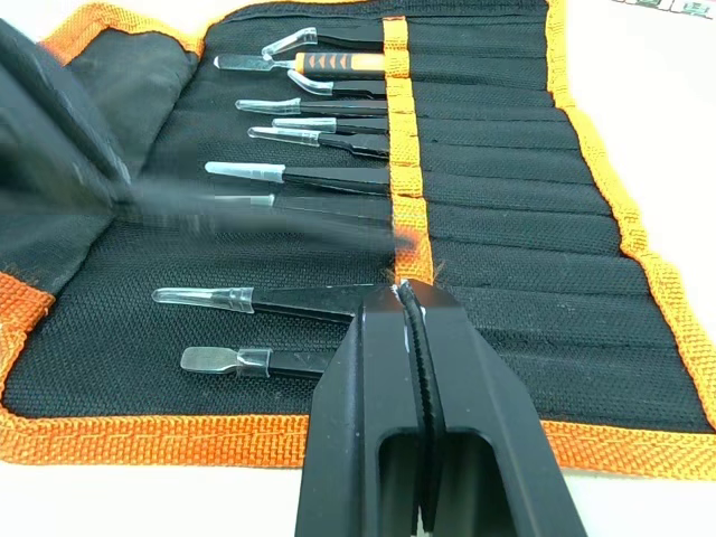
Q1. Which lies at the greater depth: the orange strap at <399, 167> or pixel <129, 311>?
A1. The orange strap at <399, 167> sits farther back.

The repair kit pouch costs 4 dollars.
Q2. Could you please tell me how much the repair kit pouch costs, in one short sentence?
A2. The repair kit pouch costs 4 dollars.

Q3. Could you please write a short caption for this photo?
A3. Gripper above an open tool roll

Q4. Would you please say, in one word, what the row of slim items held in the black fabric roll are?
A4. Tools

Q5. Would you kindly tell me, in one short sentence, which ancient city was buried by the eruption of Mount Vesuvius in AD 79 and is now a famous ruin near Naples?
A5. The city was Pompeii.

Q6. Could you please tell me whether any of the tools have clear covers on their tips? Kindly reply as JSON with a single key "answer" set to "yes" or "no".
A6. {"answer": "yes"}

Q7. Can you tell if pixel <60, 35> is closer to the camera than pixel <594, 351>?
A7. no

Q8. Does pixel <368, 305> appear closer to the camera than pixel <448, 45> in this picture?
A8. yes

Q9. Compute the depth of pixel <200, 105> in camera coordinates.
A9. Depth: 7.5 inches.

